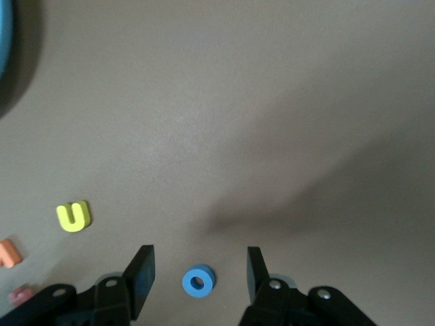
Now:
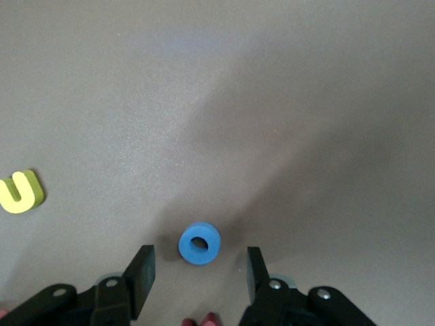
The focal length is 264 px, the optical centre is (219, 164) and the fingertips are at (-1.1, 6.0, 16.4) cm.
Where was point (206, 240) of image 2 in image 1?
[203, 280]
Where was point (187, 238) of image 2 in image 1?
[189, 277]
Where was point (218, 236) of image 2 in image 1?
[212, 278]
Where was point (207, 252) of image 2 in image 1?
[203, 289]
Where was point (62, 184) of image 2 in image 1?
[105, 212]
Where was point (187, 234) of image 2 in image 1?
[189, 274]
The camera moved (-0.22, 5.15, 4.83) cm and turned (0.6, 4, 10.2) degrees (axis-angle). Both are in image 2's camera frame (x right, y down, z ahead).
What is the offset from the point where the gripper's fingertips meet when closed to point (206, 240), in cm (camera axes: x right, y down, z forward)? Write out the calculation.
Match in image 1: (203, 280)
Lens distortion: small
Without the rotation = (203, 280) rotated by (-0.6, -4, -10.2) degrees = (206, 286)
Parallax in y = 286 - 240 = 46 px
Pixels from centre = 286 - 164 = 122 px
Depth = (focal length · move down - pixels from centre · move ahead) / parallax = (264 · 5.15 - 122 · 4.83) / 46 = (1359.6 - 589.26) / 46 = 770.34 / 46 = 16.7 cm
Right of the camera = (x - centre x) · depth / focal length = (206 - 219) · 16.7 / 264 = -0.8 cm
Down from the camera = (y - centre y) · depth / focal length = (240 - 164) · 16.7 / 264 = 4.8 cm
From the fingertips = (right, down, depth) - fingertips = (-0.8, 4.8, 16.7) - (-1.1, 6.0, 16.4) = (0.3, -1.2, 0.3) cm
Between the fingers? maybe
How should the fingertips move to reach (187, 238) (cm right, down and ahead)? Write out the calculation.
Match in image 1: (189, 277)
Lens distortion: small
Without the rotation = (189, 277) rotated by (-0.6, -4, -10.2) degrees = (191, 286)
Parallax in y = 286 - 238 = 48 px
Pixels from centre = 286 - 164 = 122 px
Depth = (focal length · move down - pixels from centre · move ahead) / parallax = (264 · 5.15 - 122 · 4.83) / 48 = (1359.6 - 589.26) / 48 = 770.34 / 48 = 16.0 cm
Right of the camera = (x - centre x) · depth / focal length = (187 - 219) · 16.0 / 264 = -1.9 cm
Down from the camera = (y - centre y) · depth / focal length = (238 - 164) · 16.0 / 264 = 4.5 cm
From the fingertips = (right, down, depth) - fingertips = (-1.9, 4.5, 16.0) - (-1.1, 6.0, 16.4) = (-0.8, -1.5, -0.4) cm
Between the fingers? maybe
